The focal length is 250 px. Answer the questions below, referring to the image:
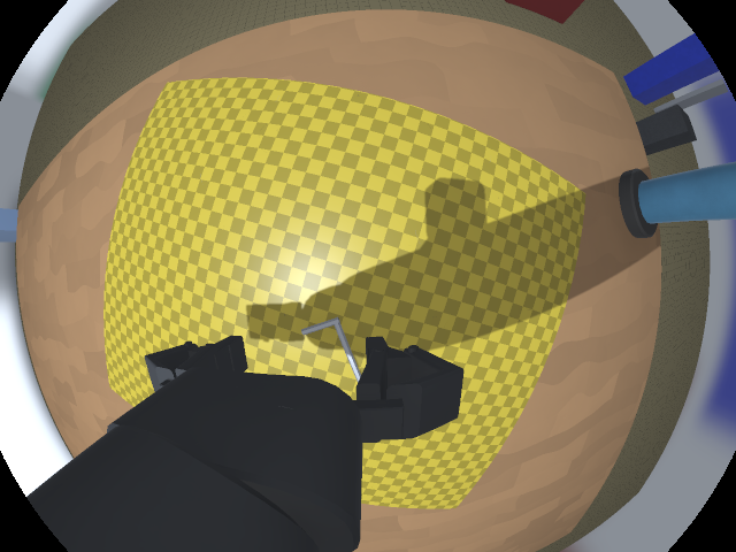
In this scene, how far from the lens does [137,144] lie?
0.172 metres

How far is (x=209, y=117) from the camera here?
0.175m

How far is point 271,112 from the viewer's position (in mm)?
176

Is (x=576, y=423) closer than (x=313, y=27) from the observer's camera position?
No

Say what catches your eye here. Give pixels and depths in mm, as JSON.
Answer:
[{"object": "hex key", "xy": [342, 338], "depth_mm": 187}]

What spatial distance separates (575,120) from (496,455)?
15.53 inches

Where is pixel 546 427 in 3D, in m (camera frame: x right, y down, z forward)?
(0.210, 0.177, 0.208)

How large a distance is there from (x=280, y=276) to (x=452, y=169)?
0.526ft

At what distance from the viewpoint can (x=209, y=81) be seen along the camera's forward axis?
0.171 m

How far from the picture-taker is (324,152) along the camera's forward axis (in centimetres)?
18.1

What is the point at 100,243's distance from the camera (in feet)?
0.596

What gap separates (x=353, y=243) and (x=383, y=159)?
0.070 m

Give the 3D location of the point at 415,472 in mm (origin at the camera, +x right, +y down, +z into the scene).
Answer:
(49, 202, 203)

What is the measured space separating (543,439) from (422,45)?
0.459 meters

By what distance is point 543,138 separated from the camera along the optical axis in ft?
0.605

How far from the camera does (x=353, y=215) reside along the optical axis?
185 mm
